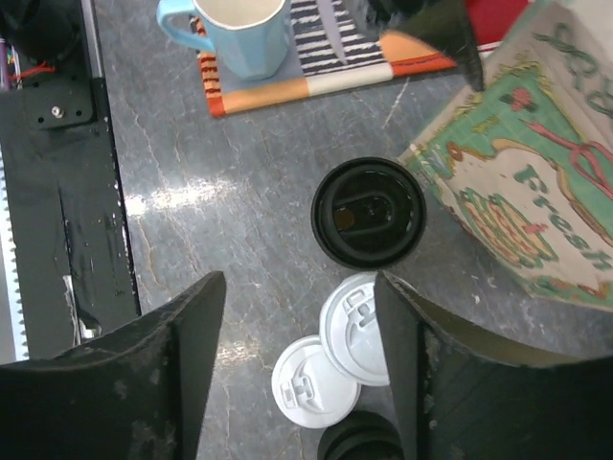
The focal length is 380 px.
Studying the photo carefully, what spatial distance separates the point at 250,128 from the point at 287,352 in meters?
0.240

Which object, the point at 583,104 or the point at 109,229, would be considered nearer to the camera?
the point at 583,104

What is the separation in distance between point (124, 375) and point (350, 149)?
0.371 meters

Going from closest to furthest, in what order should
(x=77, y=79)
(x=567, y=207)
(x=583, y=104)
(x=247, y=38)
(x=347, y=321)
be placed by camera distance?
(x=583, y=104) → (x=567, y=207) → (x=347, y=321) → (x=247, y=38) → (x=77, y=79)

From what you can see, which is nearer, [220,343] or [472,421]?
[472,421]

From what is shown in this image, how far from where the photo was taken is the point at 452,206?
368 millimetres

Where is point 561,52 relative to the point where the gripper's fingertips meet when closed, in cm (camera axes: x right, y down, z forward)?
(11.4, -9.8, 1.2)

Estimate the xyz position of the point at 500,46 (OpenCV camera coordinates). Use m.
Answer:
(0.102, -0.096, 0.193)

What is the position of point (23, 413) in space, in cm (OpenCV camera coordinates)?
(-3.6, 2.3, 4.8)

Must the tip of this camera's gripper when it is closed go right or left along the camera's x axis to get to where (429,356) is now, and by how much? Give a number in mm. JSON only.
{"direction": "right", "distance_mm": 32}

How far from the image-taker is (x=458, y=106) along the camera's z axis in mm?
252

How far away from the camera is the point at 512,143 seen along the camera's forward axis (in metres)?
0.227

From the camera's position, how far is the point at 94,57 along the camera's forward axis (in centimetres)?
41.1

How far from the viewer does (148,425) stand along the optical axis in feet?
0.253

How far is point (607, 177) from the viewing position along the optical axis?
18.1 cm

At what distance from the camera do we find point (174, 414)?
0.093 metres

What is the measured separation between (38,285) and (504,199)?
444mm

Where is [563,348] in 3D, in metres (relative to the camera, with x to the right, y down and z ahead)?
(0.277, 0.125, 0.396)

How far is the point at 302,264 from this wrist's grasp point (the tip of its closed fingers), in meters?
0.249

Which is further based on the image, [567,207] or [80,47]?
[80,47]

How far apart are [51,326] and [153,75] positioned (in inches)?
11.34

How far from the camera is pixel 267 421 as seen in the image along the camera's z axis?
382 mm

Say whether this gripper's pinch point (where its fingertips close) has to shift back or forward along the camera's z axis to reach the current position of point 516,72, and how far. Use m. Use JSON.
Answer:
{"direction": "forward", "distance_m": 0.042}

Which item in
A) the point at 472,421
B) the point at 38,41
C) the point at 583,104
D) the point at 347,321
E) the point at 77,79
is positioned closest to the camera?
the point at 472,421

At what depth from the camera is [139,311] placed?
39.0 centimetres

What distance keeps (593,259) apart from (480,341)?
8.37 inches

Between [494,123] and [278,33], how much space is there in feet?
0.679
